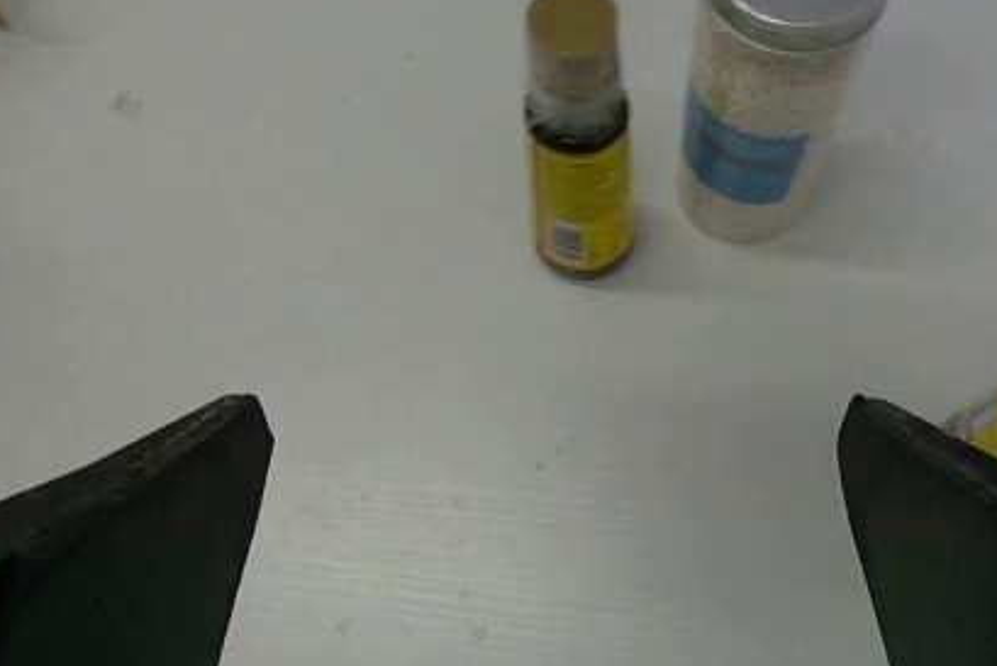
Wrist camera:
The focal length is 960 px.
Query: How far left or right of the fingertips is the small tan-capped bottle near (576, 135)? In mm, please.
Result: right: 8
Query: Is the silver-lidded jar near (781, 67) left or right of the robot hand?
Result: right
Query: Robot self-check: advance 110 millimetres in gripper direction; still short of the small tan-capped bottle near (576, 135)? Yes or no?
Result: Yes
